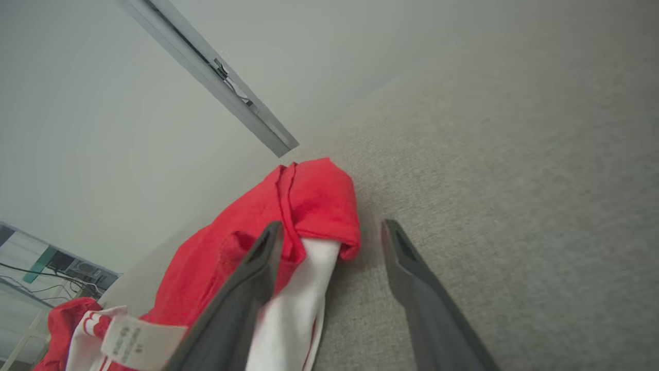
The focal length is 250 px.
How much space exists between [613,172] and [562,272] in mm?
52

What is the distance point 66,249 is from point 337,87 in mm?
1233

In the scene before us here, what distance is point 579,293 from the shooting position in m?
0.087

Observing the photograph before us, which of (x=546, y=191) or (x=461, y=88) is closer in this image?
(x=546, y=191)

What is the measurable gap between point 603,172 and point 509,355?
0.292 ft

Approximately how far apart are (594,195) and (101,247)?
1.331 meters

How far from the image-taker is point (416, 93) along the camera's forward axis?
0.241m

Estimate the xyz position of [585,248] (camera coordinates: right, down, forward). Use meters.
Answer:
(0.099, 0.016, 0.094)

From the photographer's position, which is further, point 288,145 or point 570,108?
point 288,145

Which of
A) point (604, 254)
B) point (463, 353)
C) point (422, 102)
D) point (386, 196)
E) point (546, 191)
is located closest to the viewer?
point (463, 353)

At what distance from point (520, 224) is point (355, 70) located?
524 millimetres

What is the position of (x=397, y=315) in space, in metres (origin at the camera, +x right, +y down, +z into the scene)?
(0.032, 0.052, 0.120)

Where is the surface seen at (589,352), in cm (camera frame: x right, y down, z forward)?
(8.5, 4.8, 7.7)

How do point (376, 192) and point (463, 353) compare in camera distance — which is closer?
point (463, 353)

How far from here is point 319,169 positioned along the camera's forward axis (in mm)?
158

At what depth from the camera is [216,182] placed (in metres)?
0.749

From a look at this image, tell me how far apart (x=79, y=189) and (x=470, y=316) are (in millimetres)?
1065

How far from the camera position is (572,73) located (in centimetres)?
14.6

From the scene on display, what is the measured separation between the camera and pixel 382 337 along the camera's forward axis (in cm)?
11.9

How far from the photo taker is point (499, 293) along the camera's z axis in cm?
10.2

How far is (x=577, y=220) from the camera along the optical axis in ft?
0.330

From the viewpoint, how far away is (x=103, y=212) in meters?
0.830

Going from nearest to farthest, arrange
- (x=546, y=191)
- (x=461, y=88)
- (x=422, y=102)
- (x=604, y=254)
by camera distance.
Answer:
1. (x=604, y=254)
2. (x=546, y=191)
3. (x=461, y=88)
4. (x=422, y=102)
